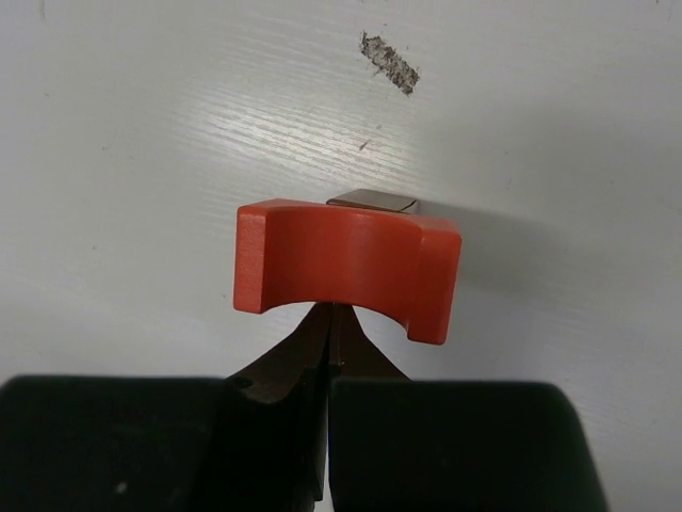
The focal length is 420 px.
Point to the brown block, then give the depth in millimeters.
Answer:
(371, 200), 172 millimeters

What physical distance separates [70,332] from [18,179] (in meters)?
0.089

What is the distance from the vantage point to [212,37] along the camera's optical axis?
0.191 m

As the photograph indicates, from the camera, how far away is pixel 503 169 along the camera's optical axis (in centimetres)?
17.8

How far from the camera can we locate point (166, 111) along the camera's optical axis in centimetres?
20.2

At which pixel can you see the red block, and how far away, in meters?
(347, 265), 0.122 meters

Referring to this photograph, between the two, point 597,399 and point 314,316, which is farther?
point 597,399

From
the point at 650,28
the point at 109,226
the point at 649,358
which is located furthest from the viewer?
the point at 109,226

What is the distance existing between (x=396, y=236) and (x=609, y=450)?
0.166 metres

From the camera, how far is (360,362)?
86 millimetres

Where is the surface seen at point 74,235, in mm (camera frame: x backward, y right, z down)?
(-226, -151, -10)

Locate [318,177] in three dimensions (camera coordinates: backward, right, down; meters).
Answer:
(-0.194, -0.015, -0.035)

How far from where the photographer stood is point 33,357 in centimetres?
24.9

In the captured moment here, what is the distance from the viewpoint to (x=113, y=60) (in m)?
0.202

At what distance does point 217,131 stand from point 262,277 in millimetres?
114

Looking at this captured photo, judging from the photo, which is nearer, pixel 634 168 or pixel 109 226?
pixel 634 168

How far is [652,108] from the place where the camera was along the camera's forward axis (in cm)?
16.3

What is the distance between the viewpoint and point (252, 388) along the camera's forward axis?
0.070m

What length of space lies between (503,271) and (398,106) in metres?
0.087
